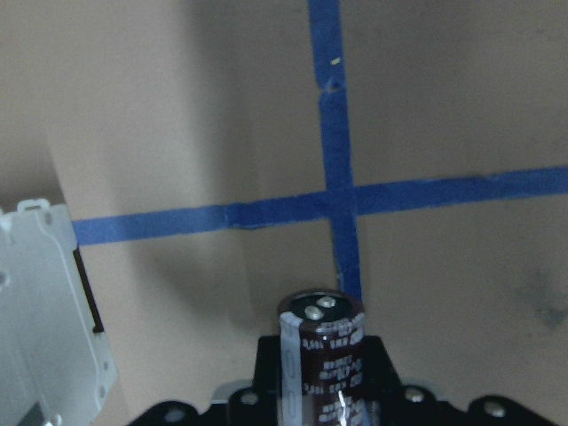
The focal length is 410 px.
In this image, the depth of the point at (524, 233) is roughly 6.0 inches.
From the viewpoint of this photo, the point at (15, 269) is 4.6 inches away.
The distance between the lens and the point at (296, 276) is 6.2 inches.
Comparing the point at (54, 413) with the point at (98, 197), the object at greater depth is the point at (98, 197).
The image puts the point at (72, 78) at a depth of 5.5 inches.
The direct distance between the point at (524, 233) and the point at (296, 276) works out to 3.4 inches.
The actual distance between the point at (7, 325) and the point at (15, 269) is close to 0.6 inches.
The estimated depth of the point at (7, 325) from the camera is 4.4 inches.
